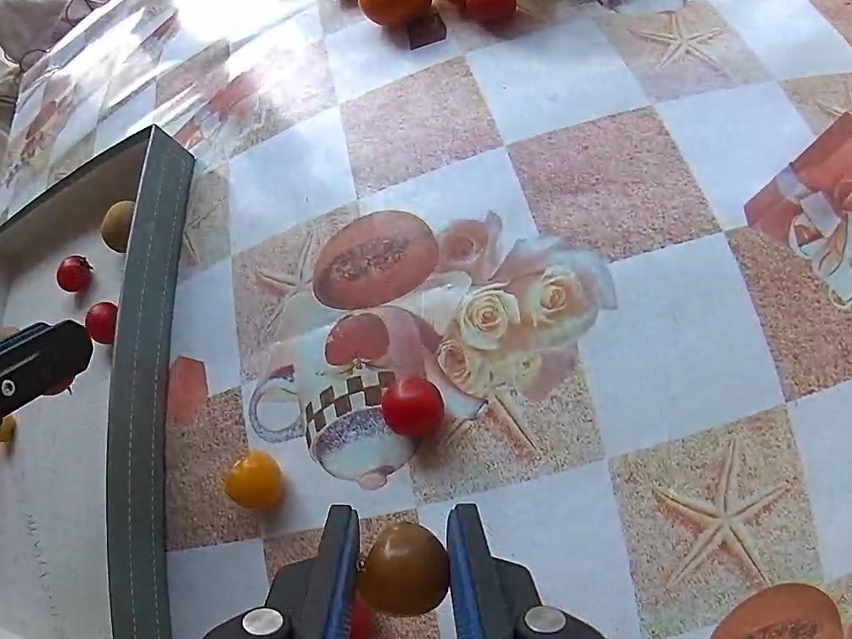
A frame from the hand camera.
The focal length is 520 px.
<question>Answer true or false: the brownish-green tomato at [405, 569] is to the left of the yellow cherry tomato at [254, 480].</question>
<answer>false</answer>
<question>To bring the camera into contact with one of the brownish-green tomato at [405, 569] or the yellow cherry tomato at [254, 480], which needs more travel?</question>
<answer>the yellow cherry tomato</answer>
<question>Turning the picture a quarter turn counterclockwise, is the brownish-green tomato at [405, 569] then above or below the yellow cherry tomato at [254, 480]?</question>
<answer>above</answer>
